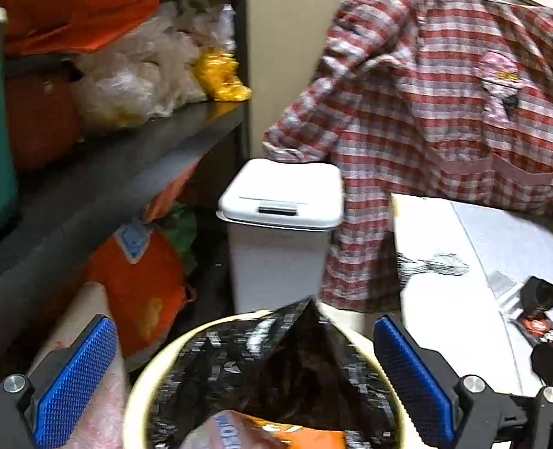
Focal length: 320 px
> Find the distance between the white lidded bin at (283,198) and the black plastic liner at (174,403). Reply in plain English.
The black plastic liner at (174,403) lies at a distance from the white lidded bin at (283,198) of about 33.4 centimetres.
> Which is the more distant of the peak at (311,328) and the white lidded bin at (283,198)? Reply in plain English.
Between the peak at (311,328) and the white lidded bin at (283,198), the object deeper in the scene is the white lidded bin.
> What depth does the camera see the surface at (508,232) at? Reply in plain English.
The z-distance from the camera to the surface at (508,232) is 50.4 centimetres.
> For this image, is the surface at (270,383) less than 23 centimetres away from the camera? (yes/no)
no
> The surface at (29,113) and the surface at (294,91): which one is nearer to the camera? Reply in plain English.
For the surface at (29,113) versus the surface at (294,91), closer to the camera is the surface at (29,113).
